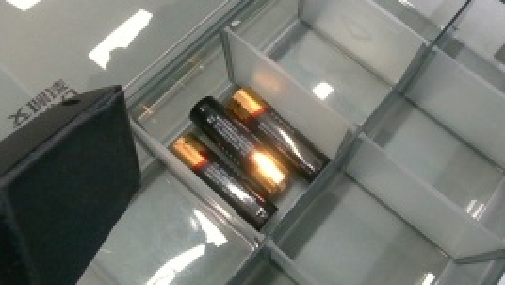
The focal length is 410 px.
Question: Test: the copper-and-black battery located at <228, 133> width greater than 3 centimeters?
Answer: no

